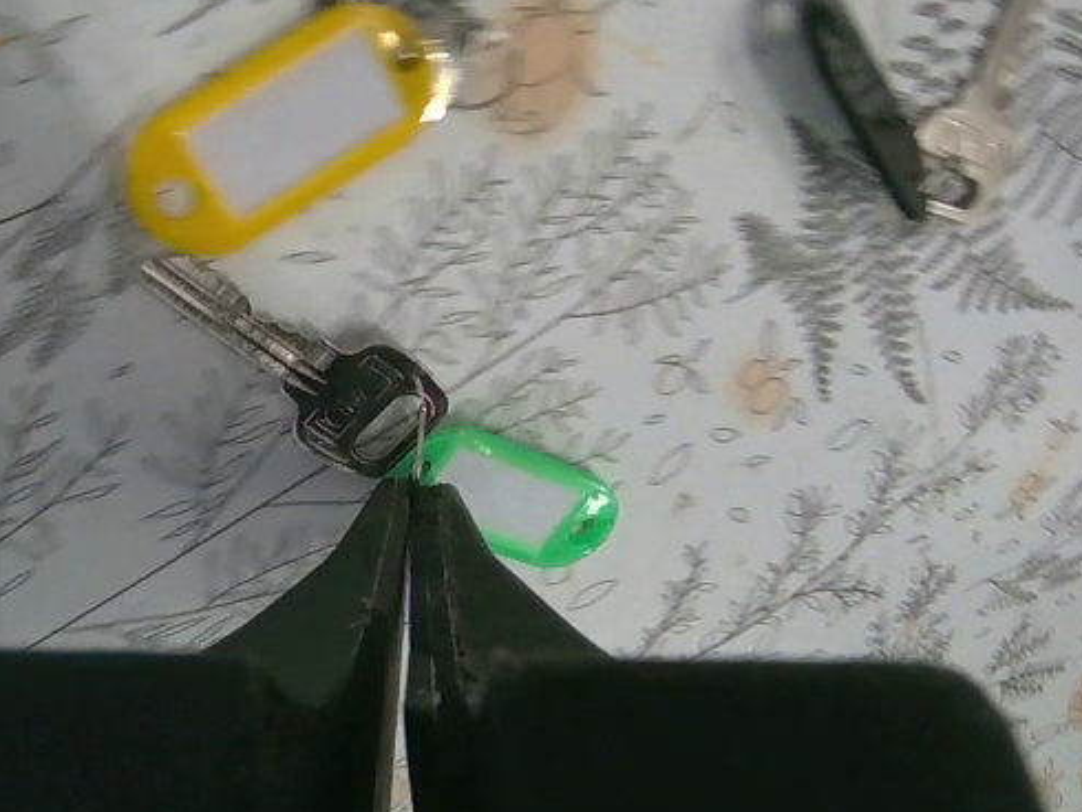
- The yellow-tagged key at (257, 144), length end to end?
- Approximately 4.9 cm
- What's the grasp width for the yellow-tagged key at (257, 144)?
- Approximately 2.2 cm
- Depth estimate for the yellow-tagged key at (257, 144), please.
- Approximately 12.4 cm
